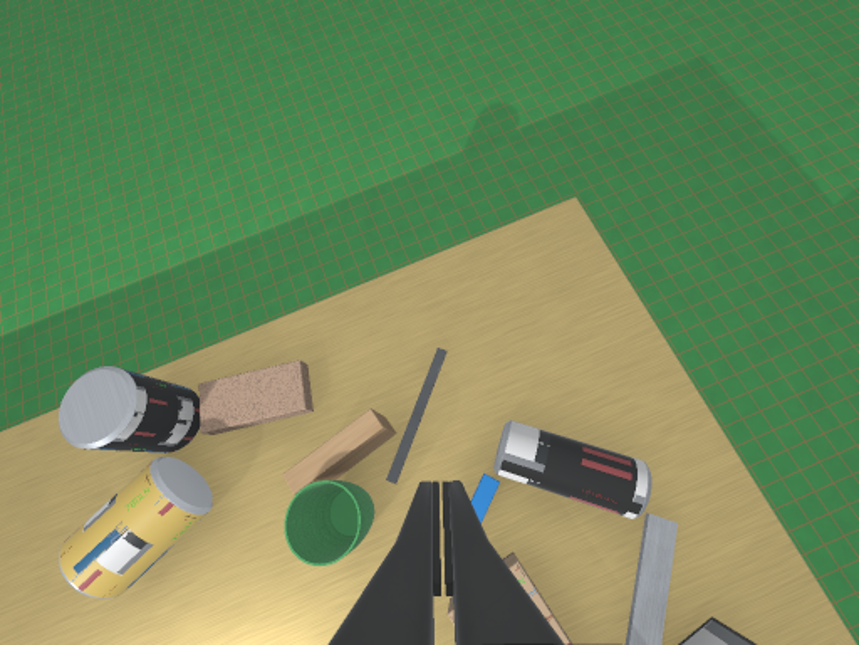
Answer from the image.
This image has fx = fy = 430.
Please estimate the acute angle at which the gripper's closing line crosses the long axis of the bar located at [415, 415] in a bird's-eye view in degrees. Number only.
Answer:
68
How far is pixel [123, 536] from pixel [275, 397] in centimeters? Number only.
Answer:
17
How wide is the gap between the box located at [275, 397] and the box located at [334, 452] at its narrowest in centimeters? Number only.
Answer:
5
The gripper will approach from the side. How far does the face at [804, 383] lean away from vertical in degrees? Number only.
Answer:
90
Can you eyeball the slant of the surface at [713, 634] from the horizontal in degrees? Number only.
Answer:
90
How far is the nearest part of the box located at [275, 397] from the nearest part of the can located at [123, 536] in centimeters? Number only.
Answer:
3
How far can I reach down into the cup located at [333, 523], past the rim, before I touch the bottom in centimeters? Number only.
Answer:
9
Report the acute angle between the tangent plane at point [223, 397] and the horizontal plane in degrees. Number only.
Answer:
0
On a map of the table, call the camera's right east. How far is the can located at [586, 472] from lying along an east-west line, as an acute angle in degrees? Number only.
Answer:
18
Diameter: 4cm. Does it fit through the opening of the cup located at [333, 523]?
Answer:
yes
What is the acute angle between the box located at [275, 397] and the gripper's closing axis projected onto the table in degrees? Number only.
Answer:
11
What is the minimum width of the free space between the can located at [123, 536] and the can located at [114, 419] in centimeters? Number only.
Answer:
1
